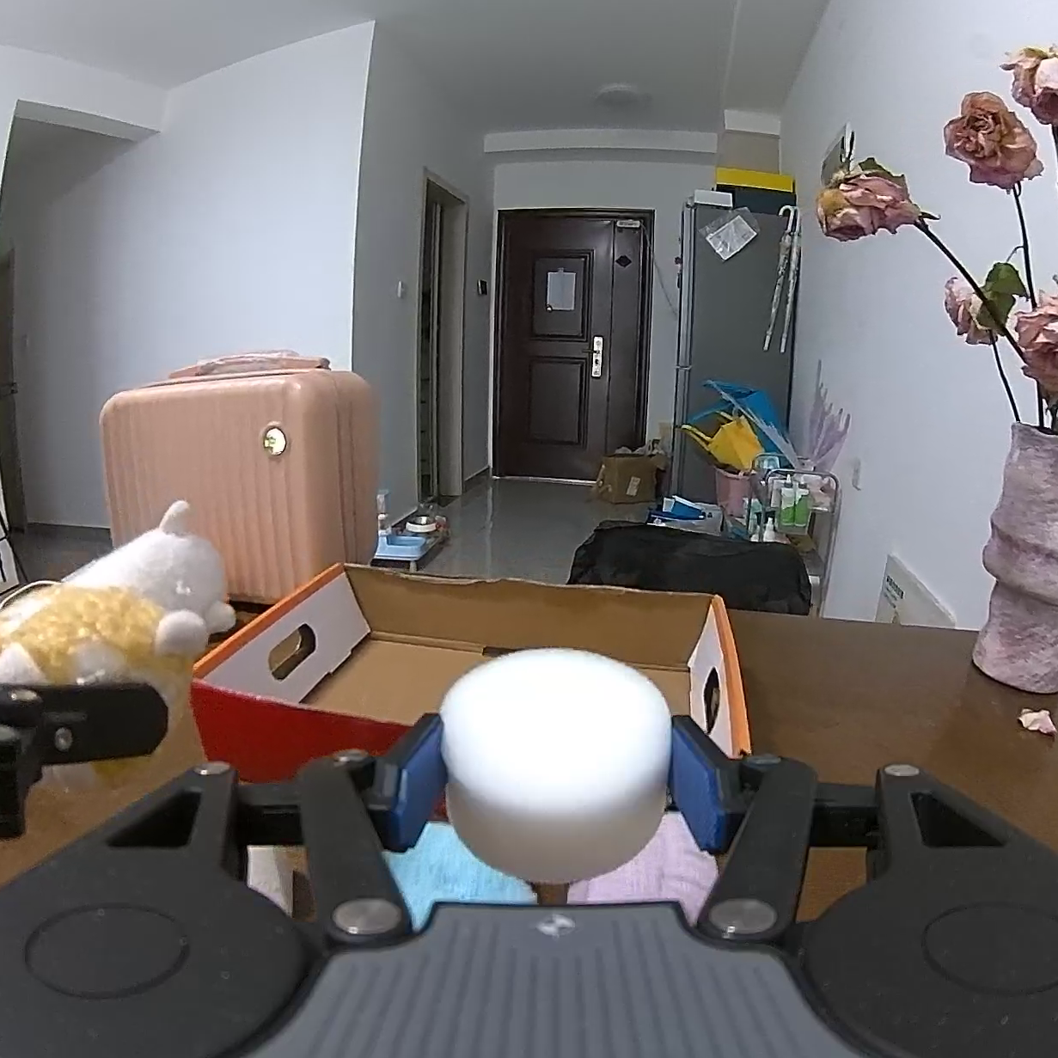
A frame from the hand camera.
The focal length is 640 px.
### If someone wrongly assumed the blue plush and the white round sponge were equally far from the camera, would they overestimate or underestimate how big the white round sponge is compared with the blue plush?
Overestimate.

### If the camera focused exactly on the white round sponge, would the blue plush be blurred because it lies behind the focus or in front of the focus?
Behind the focus.

